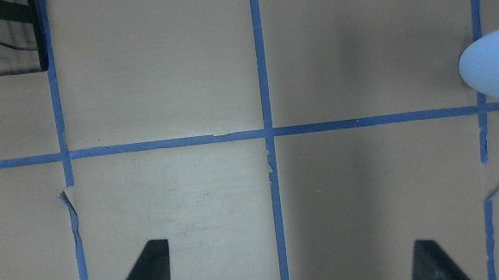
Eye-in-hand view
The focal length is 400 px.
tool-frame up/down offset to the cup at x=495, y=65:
7.1 centimeters up
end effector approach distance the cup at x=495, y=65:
20.4 centimeters
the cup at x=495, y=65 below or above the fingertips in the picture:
above
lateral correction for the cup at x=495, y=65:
19.6 centimeters right
